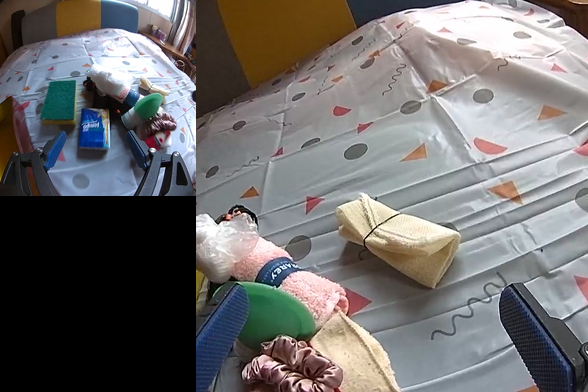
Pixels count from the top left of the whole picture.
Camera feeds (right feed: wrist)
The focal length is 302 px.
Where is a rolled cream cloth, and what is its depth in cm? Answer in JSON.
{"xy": [399, 239], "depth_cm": 22.2}
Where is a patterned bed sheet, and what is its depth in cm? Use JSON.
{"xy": [547, 167], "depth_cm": 25.5}
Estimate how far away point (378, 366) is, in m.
0.160
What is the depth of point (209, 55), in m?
0.798
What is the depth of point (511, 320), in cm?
9.6
